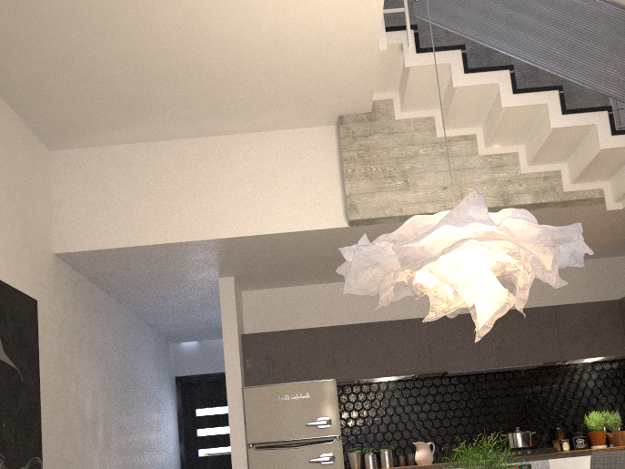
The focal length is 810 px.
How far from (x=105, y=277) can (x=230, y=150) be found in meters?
1.65

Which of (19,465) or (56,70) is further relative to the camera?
(56,70)

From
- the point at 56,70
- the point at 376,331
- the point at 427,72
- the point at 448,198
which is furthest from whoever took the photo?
the point at 376,331

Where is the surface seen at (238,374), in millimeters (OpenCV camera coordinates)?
(-657, 1245, 7092)

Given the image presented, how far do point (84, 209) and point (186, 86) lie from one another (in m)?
1.37

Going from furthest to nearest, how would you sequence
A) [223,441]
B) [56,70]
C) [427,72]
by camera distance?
[223,441] > [427,72] > [56,70]

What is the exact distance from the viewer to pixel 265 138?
6.36 m

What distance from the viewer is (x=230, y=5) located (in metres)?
4.70

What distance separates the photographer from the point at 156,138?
633 cm

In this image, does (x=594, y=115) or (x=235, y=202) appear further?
(x=235, y=202)

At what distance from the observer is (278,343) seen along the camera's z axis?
7445 millimetres

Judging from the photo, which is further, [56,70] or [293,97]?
[293,97]

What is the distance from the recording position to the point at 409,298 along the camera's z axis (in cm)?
789

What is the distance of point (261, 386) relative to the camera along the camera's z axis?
22.9 ft

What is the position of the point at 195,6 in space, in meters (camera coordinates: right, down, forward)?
(-0.65, -1.26, 4.68)

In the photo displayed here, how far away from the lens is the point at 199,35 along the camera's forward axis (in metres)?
4.97

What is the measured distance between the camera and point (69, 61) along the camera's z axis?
5.12m

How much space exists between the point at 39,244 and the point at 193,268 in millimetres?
1440

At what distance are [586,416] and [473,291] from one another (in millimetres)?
4950

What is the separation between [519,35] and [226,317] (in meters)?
3.47

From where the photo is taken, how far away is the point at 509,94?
5.30 meters

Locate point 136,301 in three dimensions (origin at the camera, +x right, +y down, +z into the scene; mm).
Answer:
(-1741, 669, 7988)

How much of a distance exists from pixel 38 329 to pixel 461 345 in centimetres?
377
